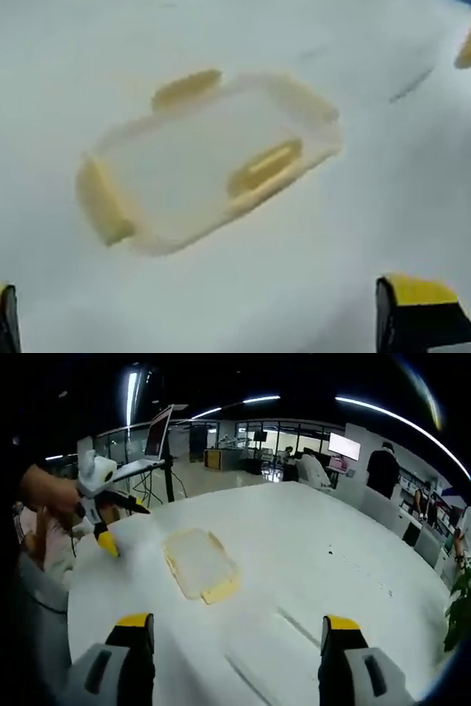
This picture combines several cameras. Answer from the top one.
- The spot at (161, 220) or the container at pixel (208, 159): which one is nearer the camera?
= spot at (161, 220)
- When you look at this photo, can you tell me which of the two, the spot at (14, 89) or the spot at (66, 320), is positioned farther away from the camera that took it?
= spot at (14, 89)
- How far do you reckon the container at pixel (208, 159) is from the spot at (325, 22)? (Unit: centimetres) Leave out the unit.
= 30
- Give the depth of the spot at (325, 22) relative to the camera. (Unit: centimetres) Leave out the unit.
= 40
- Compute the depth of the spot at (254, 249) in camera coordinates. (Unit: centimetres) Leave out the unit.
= 19
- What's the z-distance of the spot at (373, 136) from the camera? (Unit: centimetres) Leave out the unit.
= 26
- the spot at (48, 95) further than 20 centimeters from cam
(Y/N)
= Y
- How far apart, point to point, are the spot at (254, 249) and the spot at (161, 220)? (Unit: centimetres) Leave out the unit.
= 6
